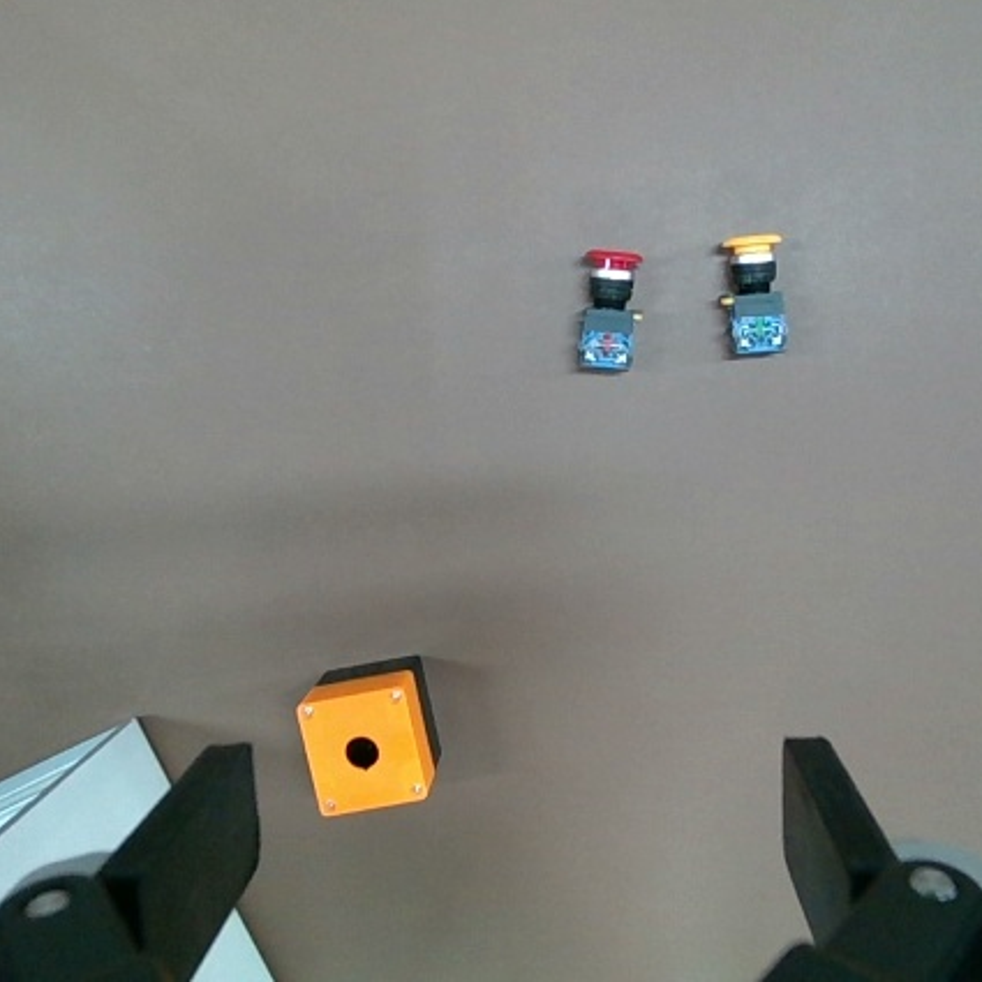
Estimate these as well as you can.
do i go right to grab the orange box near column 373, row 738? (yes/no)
no
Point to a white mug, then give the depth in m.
There isn't a white mug in this view.
